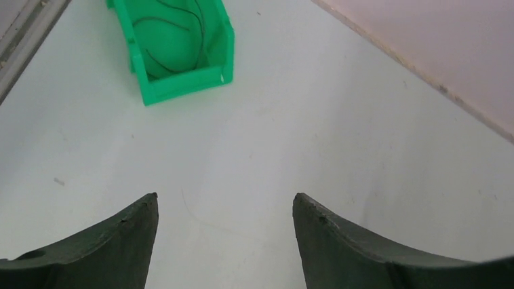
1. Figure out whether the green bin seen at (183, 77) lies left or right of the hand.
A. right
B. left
B
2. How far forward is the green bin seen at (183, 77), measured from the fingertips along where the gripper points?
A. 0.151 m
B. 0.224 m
B
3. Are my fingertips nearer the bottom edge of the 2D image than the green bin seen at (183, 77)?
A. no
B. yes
B
